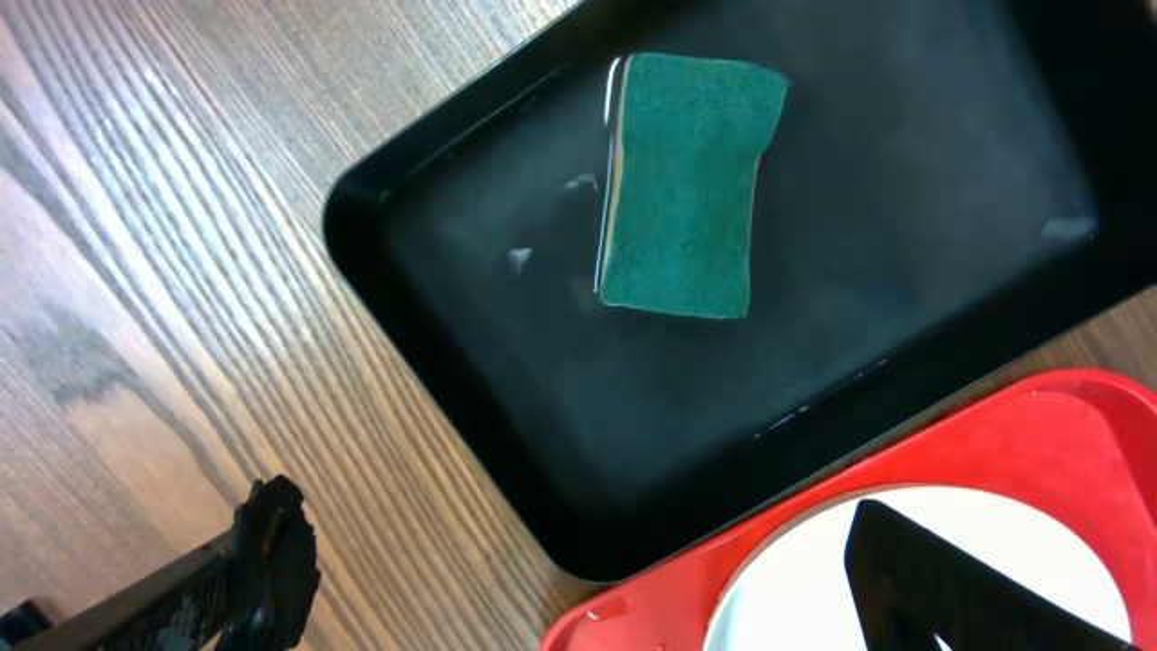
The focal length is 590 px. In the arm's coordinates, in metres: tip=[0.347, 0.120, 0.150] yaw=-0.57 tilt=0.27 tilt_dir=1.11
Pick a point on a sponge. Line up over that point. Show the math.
Sponge: at (700, 105)
Where the gripper would land: (588, 339)
Gap right in the image ≈ 0.039 m
Gap up in the image ≈ 0.090 m
Image right, in the arm's axes = (cos(yaw), sin(yaw)) = (cos(-0.57), sin(-0.57)) = (0.842, -0.540)
Image up, in the arm's axes = (-sin(yaw), cos(yaw)) = (0.540, 0.842)
Move = gap right × image right + gap up × image up = 0.039 × (0.842, -0.540) + 0.090 × (0.540, 0.842) = (0.081, 0.055) m
Target = tip + move = (0.347, 0.120) + (0.081, 0.055) = (0.428, 0.175) m
Distance to move = √(0.081² + 0.055²) = 0.098 m
Lined up before the move (within 0.02 m)? 0.098 ≥ 0.02, so no
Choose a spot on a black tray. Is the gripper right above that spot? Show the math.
Black tray: at (953, 234)
Where the gripper would land: (588, 339)
Gap right in the image ≈ 0.148 m
Gap up in the image ≈ 0.046 m
Image right, in the arm's axes = (cos(yaw), sin(yaw)) = (cos(-0.57), sin(-0.57)) = (0.842, -0.540)
Image up, in the arm's axes = (-sin(yaw), cos(yaw)) = (0.540, 0.842)
Move = gap right × image right + gap up × image up = 0.148 × (0.842, -0.540) + 0.046 × (0.540, 0.842) = (0.149, -0.041) m
Target = tip + move = (0.347, 0.120) + (0.149, -0.041) = (0.496, 0.079) m
Distance to move = √(0.149² + (-0.041)²) = 0.155 m
Lined up (within 0.02 m)? 0.155 ≥ 0.02, so no
